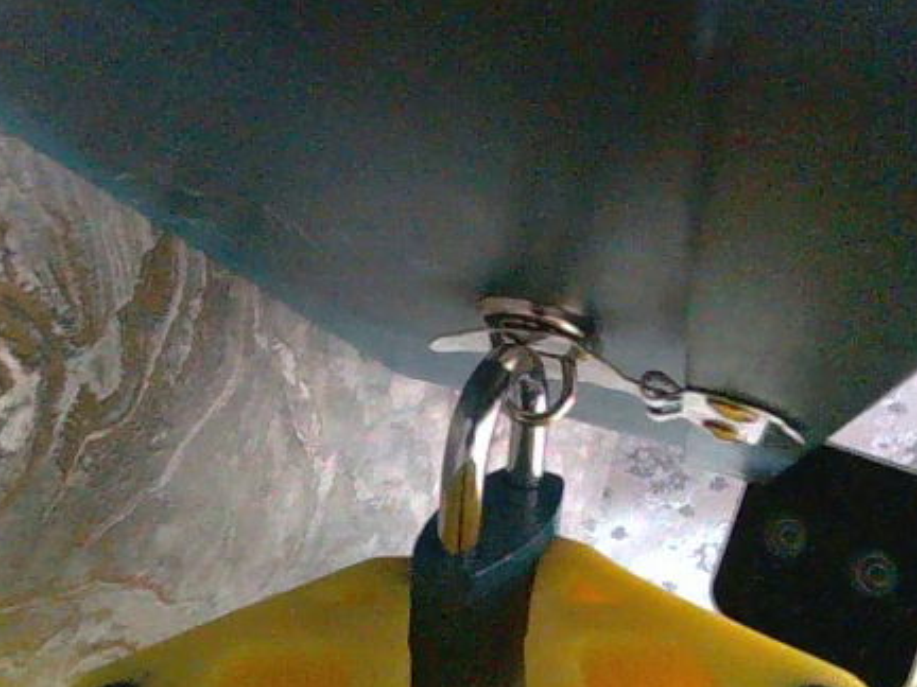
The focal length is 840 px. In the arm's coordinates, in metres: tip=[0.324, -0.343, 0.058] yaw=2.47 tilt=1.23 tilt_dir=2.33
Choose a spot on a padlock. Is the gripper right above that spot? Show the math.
Padlock: pixel (485, 592)
Spot straight below the gripper: (157, 505)
Error right in the image ≈ -0.006 m (measured parallel to the ground, though from here the point appears right of the landing spot)
Error up in the image ≈ 0.011 m (measured parallel to the ground, though from here the point appears below the landing spot)
Image right, in the arm's axes = (cos(yaw), sin(yaw)) = (cos(2.47), sin(2.47)) = (-0.783, 0.622)
Image up, in the arm's axes = (-sin(yaw), cos(yaw)) = (-0.622, -0.783)
Move = error right × image right + error up × image up = -0.006 × (-0.783, 0.622) + 0.011 × (-0.622, -0.783) = (-0.002, -0.012) m
Target = tip + move = (0.324, -0.343) + (-0.002, -0.012) = (0.322, -0.355) m
Distance to move = √((-0.002)² + (-0.012)²) = 0.012 m
Lined up (within 0.02 m)? 0.012 < 0.02, so yes
